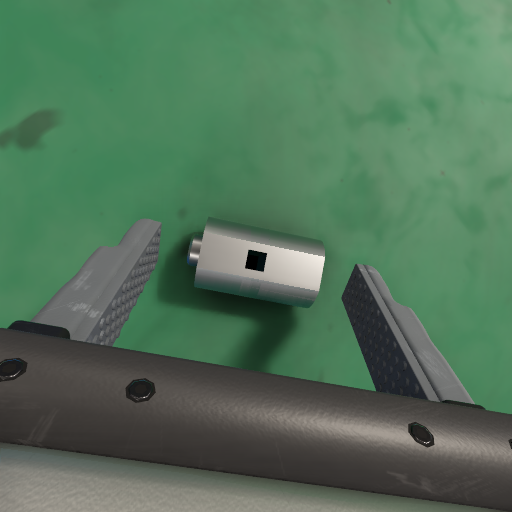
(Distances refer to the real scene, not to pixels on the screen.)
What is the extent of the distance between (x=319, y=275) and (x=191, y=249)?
6.2cm

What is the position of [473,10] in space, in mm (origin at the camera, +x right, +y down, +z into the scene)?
(137, -154, 212)

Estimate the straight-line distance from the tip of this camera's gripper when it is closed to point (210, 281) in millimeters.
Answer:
24

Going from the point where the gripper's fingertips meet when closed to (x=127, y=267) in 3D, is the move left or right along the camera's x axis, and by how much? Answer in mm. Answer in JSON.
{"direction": "left", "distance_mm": 42}

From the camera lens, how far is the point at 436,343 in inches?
7.83

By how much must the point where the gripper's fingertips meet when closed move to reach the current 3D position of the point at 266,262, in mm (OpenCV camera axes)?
(5, 0, 4)

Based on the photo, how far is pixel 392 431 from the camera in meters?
0.06

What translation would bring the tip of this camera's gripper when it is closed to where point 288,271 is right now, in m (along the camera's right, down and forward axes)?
(0.015, 0.005, 0.005)

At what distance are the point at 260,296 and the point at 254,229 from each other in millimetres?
33

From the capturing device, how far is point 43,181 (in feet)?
0.58

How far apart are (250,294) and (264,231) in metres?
0.03

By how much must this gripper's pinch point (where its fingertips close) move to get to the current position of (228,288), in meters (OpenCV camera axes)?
(-0.013, 0.013, 0.008)

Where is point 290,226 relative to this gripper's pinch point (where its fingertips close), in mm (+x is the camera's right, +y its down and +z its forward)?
(19, -19, 39)

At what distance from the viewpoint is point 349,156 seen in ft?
0.65

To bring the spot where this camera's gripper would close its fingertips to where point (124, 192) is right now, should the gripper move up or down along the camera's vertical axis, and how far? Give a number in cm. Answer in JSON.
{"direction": "up", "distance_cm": 3.7}

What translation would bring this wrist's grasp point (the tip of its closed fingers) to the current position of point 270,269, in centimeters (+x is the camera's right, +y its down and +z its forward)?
(0.6, 0.4, 0.4)

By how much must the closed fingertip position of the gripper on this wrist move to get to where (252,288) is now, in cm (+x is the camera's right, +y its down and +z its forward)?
(-0.2, 1.3, 0.7)

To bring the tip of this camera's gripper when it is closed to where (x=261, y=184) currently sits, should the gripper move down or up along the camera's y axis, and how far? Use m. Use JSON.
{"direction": "up", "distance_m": 0.043}

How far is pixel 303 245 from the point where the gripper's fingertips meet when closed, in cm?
2.5

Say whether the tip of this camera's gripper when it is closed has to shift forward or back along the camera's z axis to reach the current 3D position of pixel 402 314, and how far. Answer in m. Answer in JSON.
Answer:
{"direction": "back", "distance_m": 0.032}
